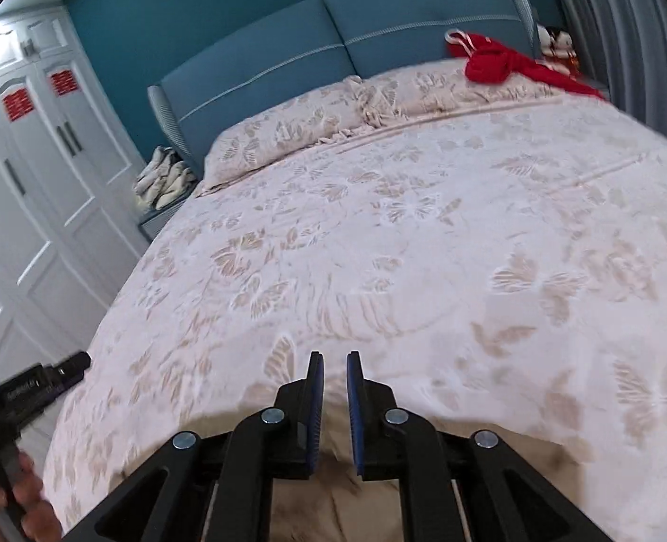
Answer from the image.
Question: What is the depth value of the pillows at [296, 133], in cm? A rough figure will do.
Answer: 89

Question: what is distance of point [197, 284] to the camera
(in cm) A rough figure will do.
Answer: 54

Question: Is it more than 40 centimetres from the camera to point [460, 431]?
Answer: no

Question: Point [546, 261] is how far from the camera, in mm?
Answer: 280

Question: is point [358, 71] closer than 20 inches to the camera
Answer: no

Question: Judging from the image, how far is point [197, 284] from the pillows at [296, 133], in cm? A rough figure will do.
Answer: 62

